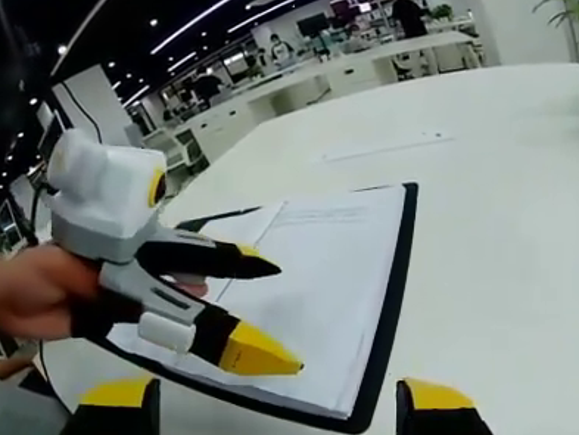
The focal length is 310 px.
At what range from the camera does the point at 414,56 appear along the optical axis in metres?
3.973

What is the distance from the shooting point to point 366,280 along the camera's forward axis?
10.96 inches

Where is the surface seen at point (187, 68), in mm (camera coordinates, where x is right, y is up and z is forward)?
(-1944, 3000, 5460)

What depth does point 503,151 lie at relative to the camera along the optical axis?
377 mm

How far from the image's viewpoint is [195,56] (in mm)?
5419

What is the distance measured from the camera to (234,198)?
0.636m

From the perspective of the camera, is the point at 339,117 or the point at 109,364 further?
the point at 339,117

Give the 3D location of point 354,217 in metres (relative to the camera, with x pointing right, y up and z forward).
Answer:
(0.079, 0.001, 0.377)

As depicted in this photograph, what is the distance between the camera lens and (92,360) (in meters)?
0.358

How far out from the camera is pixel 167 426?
0.728ft

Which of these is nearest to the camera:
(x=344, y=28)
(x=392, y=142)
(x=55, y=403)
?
(x=55, y=403)

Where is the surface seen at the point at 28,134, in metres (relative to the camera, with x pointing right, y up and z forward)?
(-4.505, 1.620, 3.923)

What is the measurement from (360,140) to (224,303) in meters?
0.440

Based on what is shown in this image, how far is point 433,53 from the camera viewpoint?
153.71 inches

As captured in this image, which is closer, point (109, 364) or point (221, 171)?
point (109, 364)

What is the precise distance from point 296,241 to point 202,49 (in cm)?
629.1

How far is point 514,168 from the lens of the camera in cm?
33.1

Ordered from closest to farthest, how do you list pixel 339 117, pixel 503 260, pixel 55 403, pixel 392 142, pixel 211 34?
pixel 503 260, pixel 55 403, pixel 392 142, pixel 339 117, pixel 211 34

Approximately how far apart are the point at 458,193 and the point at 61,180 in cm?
39.1

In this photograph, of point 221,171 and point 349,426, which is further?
point 221,171

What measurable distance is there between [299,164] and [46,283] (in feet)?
1.775

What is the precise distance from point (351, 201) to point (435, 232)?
13.5 cm

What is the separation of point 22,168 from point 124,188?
621.3cm
